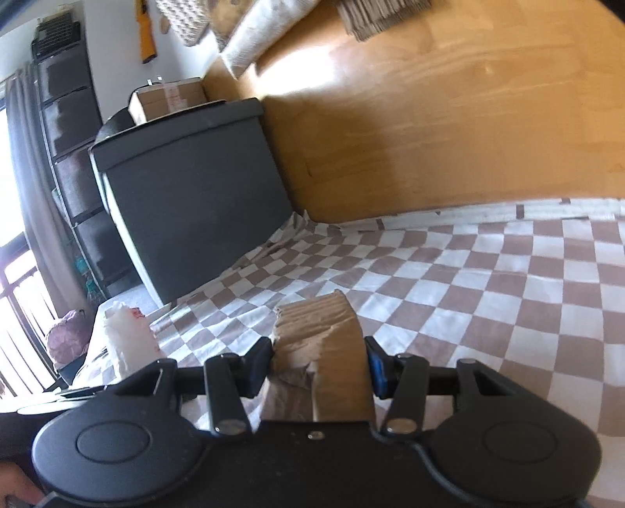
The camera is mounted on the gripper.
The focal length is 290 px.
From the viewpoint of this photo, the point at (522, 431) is 4.5 centimetres away.
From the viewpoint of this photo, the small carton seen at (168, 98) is 63.3 centimetres away.
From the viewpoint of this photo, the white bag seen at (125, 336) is 19.7 centimetres away.
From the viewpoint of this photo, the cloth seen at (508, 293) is 22.6 centimetres away.
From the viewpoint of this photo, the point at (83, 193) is 87.8 centimetres away.
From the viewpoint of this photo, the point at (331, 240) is 55.1 centimetres away.
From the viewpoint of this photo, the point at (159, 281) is 47.4 centimetres away.
